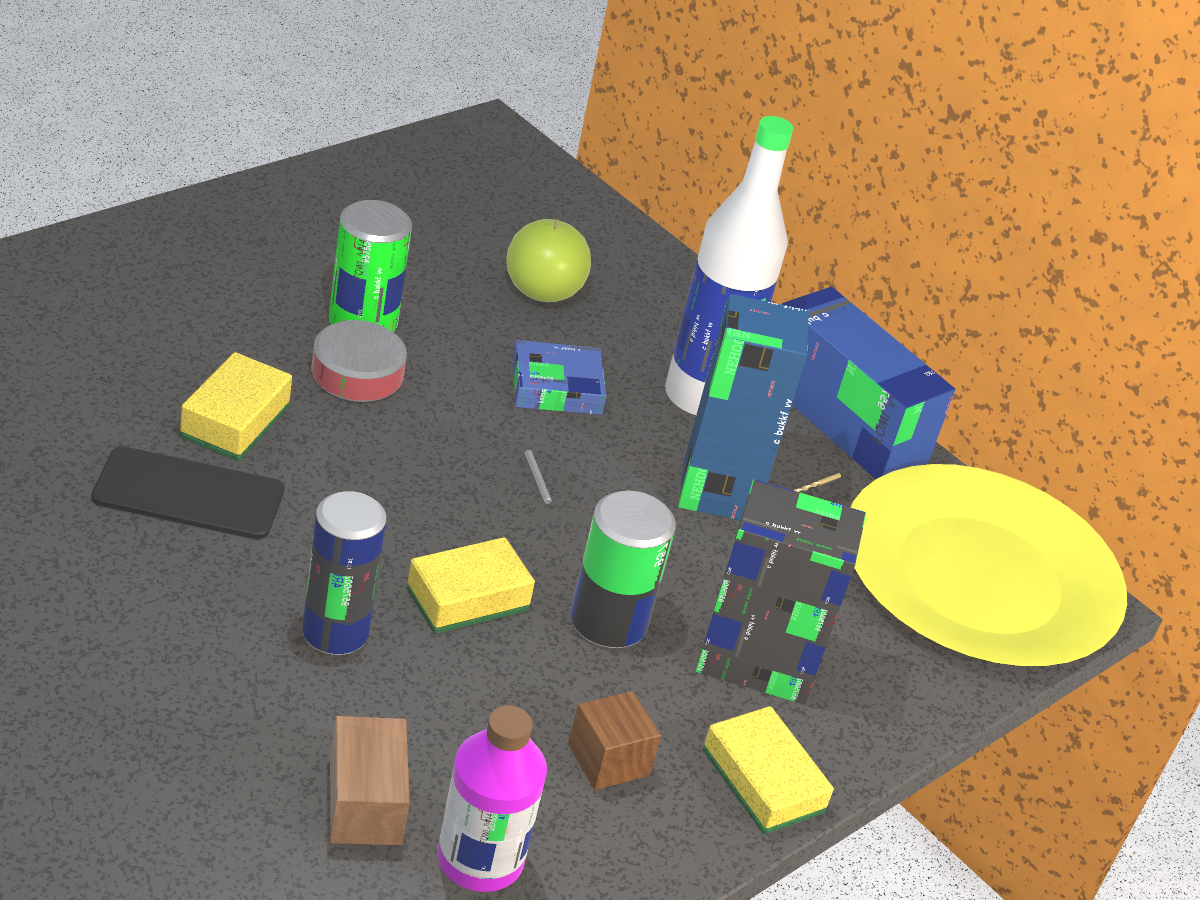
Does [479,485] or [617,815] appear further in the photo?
[479,485]

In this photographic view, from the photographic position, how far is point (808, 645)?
161.0 centimetres

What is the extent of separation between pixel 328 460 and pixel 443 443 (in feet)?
0.36

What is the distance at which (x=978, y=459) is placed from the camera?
84.13 inches

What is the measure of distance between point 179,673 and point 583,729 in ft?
1.03

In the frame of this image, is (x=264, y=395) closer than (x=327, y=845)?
No

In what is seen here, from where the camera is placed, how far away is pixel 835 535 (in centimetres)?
157.1

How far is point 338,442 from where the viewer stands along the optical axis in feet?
5.89

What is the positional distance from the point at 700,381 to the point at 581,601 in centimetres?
32.9

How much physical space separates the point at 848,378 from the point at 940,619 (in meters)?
0.26

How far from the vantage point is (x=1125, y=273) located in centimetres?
191.7

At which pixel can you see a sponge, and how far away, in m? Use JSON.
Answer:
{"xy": [235, 406], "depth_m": 1.750}

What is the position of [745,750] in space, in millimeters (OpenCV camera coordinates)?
(112, 232, 1560)

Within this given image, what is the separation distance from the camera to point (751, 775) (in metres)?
1.54

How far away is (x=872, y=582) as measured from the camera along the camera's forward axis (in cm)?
175.2

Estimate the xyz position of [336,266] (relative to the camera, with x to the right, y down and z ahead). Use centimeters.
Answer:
(-24.5, -17.0, 187.7)

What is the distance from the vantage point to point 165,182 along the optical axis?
3121 mm
